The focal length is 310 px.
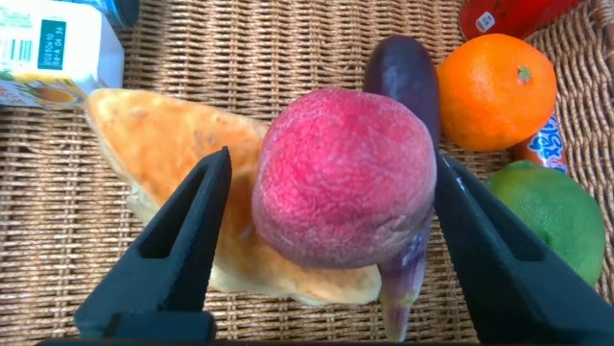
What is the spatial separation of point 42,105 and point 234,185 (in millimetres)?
121

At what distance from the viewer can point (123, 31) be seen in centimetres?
19.1

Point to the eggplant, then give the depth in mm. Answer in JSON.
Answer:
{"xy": [408, 78], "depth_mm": 177}

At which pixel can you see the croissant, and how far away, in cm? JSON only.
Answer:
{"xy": [164, 135], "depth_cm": 12.1}

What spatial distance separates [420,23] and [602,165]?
0.159 m

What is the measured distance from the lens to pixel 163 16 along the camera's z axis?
0.650ft

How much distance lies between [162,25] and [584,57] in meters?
0.284

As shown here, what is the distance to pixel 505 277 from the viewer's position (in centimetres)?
8.0

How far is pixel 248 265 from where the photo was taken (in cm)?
13.5

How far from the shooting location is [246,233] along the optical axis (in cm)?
13.3

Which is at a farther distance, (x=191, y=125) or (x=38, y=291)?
(x=38, y=291)

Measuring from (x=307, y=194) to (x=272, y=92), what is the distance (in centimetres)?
13.2

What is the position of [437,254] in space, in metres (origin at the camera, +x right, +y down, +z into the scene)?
(0.089, 0.052, 0.207)

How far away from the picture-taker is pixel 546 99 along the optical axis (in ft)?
0.603

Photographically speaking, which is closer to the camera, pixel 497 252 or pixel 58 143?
pixel 497 252

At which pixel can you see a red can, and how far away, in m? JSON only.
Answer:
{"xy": [507, 14], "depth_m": 0.212}

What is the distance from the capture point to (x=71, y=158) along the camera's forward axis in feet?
0.566

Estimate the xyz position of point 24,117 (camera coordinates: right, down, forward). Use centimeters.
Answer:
(-15.4, -3.2, 17.0)

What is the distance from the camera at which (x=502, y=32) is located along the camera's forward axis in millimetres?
220

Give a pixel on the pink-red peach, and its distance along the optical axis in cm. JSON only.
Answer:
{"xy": [346, 178], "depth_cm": 9.0}

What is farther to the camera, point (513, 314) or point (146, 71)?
point (146, 71)
